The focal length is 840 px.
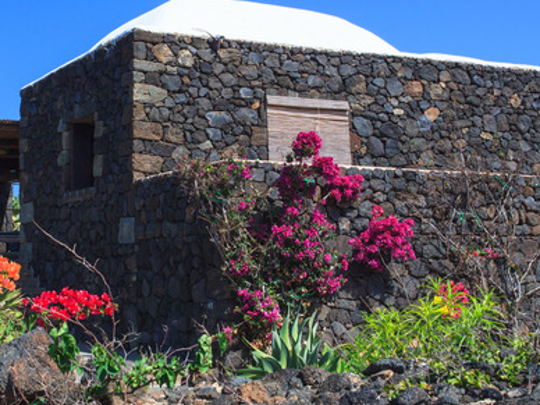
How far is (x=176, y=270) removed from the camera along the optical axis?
28.1ft

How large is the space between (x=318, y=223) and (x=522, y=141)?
5.01 m

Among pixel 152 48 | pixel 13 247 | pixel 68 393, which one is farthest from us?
pixel 13 247

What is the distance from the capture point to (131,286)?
929 centimetres

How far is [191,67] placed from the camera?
387 inches

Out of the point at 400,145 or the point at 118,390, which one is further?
the point at 400,145

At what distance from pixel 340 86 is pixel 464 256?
2939mm

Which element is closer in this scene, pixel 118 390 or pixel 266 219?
pixel 118 390

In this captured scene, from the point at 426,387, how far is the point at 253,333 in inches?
116

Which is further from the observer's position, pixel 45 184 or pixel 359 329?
pixel 45 184

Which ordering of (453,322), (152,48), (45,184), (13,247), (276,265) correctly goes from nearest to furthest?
1. (453,322)
2. (276,265)
3. (152,48)
4. (45,184)
5. (13,247)

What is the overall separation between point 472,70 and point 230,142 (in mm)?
3716

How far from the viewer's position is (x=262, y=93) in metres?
10.2

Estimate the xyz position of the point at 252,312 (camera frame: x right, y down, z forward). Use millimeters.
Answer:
(-160, 1000, 7653)

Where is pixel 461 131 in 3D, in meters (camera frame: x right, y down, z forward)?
(2.49, -0.93, 11.50)

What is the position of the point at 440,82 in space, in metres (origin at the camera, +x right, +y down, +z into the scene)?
(2.20, -1.56, 11.45)

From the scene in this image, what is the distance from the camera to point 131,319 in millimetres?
9242

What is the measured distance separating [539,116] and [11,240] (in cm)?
948

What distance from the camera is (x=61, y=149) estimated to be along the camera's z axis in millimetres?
11260

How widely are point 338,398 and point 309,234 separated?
3378mm

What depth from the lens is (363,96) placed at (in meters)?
10.9

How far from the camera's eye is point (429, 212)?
891cm

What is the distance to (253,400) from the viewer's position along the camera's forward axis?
4710mm
